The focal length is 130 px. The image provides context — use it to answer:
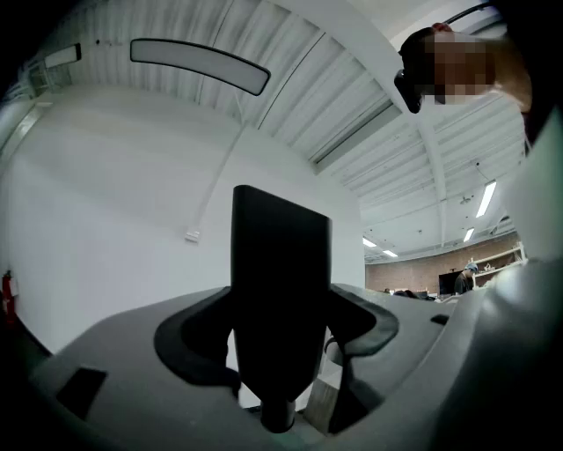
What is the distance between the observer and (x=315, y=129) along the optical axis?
1.323 metres

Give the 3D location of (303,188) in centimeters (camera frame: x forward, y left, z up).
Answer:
(142.7, -23.8, 38.0)

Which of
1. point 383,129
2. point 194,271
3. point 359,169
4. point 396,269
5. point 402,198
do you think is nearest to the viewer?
point 194,271

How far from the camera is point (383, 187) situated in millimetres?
1831

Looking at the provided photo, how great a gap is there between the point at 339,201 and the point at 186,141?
189.2 centimetres

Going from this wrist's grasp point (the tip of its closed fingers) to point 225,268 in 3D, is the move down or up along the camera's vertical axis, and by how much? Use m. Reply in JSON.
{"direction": "down", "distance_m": 0.232}

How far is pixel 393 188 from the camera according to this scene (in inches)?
70.85

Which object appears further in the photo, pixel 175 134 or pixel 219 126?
pixel 219 126

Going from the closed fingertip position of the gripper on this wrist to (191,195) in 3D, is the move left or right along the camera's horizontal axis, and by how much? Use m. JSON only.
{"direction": "left", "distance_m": 0.630}

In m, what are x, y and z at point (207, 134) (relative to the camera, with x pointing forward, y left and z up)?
(0.987, 0.687, 0.816)

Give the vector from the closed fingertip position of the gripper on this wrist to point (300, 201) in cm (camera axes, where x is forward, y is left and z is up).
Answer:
(122.1, -17.6, 27.9)

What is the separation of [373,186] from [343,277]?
5.051 feet

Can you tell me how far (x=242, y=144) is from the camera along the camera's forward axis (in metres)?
1.163

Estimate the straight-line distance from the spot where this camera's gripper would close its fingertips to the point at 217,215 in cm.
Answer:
88.0

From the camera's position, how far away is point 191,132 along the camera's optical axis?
0.905 m

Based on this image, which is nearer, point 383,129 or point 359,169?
point 383,129

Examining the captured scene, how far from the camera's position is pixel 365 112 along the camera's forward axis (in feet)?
3.334

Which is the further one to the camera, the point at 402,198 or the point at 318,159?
the point at 402,198

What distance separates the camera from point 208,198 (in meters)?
0.852

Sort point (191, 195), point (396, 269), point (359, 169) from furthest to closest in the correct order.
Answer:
point (396, 269), point (359, 169), point (191, 195)

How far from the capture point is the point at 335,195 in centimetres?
176.2

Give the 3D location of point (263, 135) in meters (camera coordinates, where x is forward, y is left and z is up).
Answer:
(1.372, 0.219, 1.026)

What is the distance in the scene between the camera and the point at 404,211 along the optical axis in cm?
223.0

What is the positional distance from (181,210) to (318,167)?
165.3 centimetres

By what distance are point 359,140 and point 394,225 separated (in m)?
2.617

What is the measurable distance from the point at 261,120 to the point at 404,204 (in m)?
2.852

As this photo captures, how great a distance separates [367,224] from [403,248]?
9.530ft
